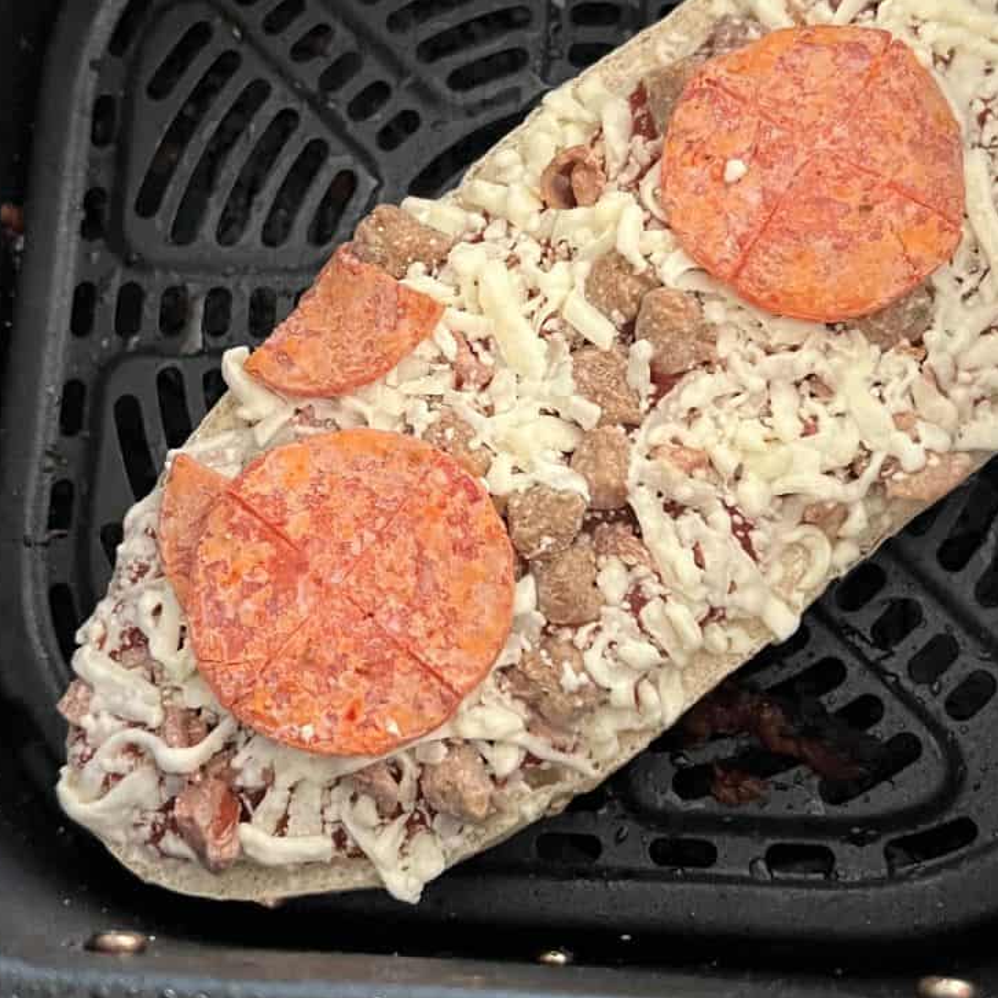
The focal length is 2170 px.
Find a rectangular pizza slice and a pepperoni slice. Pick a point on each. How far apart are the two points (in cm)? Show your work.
Rectangular pizza slice: at (628, 403), depth: about 33.5 cm
Pepperoni slice: at (351, 593), depth: about 32.5 cm
Offset in the image plane: about 5.1 cm
Depth offset = 33.5 - 32.5 = 1.0 cm
Distance = sqrt(offset in the image plane^2 + depth offset^2) = sqrt(5.1^2 + 1.0^2) = 5.2 cm
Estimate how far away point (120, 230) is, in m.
0.38
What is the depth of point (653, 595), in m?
0.33
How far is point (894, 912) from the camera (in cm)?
34.8
